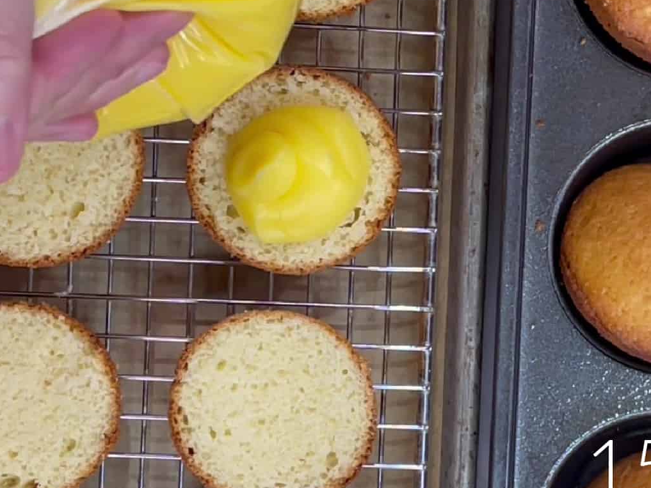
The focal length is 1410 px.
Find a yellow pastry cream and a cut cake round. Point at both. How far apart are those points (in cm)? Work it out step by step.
Yellow pastry cream: at (296, 172), depth ≈ 43.3 cm
Cut cake round: at (249, 109), depth ≈ 46.6 cm
Gap in the image plane ≈ 2.6 cm
Depth gap = 46.6 − 43.3 = 3.3 cm
Straight-line distance = √(gap in the image plane² + depth gap²) = √(2.6² + 3.3²) = 4.2 cm
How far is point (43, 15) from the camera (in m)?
0.35
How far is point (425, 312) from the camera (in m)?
0.49
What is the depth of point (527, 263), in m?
0.44
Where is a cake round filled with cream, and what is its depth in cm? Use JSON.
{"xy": [294, 171], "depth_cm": 43.3}
